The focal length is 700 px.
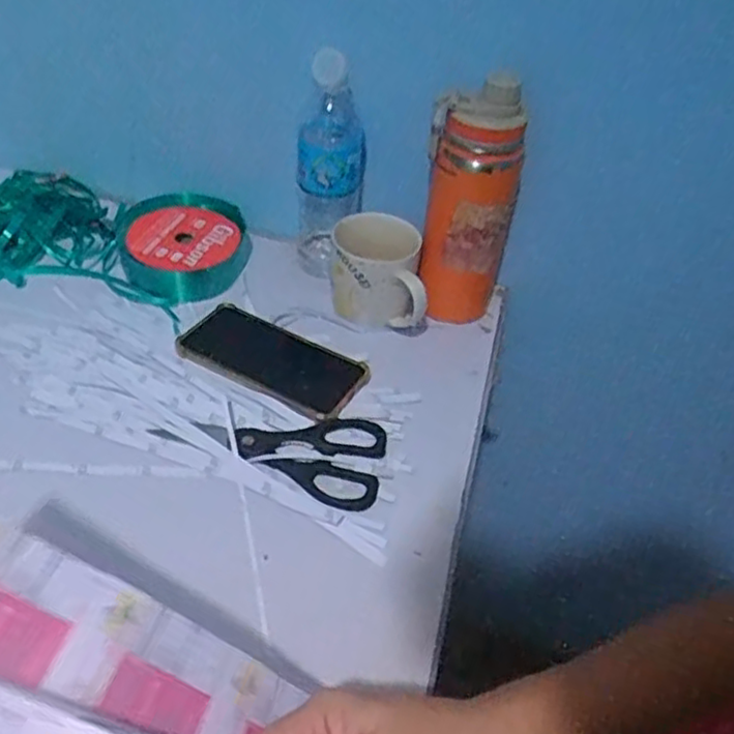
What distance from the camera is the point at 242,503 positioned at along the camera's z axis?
0.529m

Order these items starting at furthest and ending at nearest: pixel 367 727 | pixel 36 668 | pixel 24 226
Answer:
pixel 24 226
pixel 367 727
pixel 36 668

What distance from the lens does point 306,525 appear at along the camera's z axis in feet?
1.714

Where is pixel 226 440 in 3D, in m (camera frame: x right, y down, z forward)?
(-0.115, 0.060, 0.569)

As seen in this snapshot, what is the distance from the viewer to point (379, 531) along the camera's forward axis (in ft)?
1.729

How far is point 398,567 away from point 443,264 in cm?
31.8

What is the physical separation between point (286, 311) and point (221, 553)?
291 millimetres

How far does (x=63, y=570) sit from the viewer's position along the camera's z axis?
1.052 feet

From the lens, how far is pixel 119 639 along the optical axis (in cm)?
32.0

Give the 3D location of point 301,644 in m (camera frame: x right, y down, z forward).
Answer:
(-0.043, 0.181, 0.462)

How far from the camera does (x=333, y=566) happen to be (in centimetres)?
50.4

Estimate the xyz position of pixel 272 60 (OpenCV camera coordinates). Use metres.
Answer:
(-0.090, -0.293, 0.658)

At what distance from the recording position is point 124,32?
708 millimetres

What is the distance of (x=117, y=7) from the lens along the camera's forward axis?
0.683 metres

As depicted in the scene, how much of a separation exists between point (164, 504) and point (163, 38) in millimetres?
475

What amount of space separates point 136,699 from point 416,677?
206mm

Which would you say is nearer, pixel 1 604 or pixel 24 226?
pixel 1 604

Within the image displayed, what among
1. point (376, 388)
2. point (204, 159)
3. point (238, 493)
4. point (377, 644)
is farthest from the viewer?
point (204, 159)

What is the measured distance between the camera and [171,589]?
0.481 m

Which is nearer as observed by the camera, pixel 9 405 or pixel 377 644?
pixel 377 644

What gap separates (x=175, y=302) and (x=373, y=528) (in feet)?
1.060

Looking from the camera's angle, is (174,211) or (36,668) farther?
(174,211)

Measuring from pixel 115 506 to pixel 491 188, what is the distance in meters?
0.406
